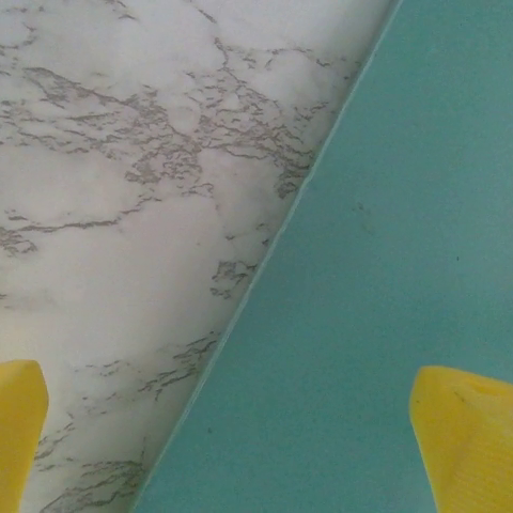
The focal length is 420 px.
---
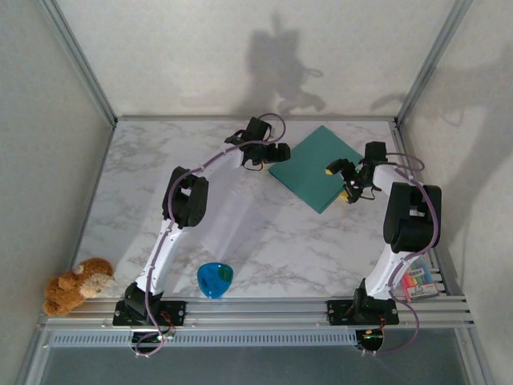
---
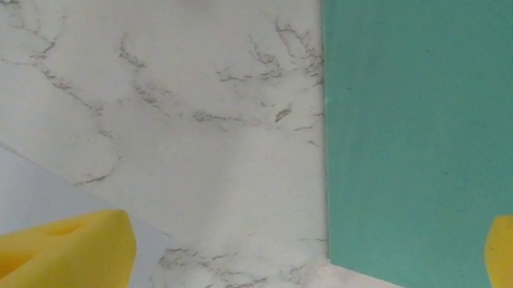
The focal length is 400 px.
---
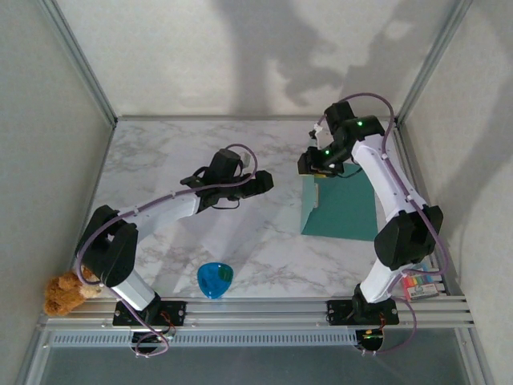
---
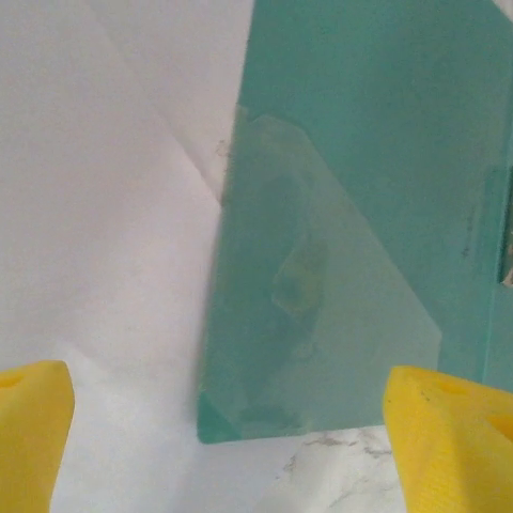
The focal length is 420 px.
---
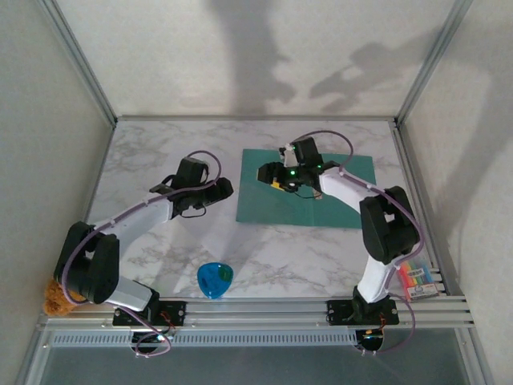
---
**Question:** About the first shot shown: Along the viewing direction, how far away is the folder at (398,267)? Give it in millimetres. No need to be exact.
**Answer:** 150 mm.

